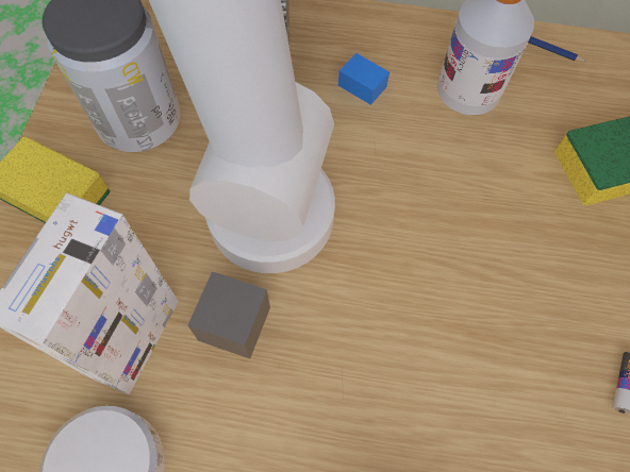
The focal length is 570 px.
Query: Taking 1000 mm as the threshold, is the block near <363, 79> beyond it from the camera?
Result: no
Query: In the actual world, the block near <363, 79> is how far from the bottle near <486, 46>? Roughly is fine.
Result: roughly 131 mm
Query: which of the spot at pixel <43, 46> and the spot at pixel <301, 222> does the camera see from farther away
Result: The spot at pixel <43, 46>, I'd say.
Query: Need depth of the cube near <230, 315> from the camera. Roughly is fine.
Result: The depth is 454 mm.
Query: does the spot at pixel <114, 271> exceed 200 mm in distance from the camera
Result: yes
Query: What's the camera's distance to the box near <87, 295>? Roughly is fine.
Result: Somewhere near 347 mm.
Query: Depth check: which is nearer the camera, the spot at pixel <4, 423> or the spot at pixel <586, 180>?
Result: The spot at pixel <4, 423> is nearer the lens.
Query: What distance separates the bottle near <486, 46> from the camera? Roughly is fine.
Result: Roughly 511 mm from the viewpoint.
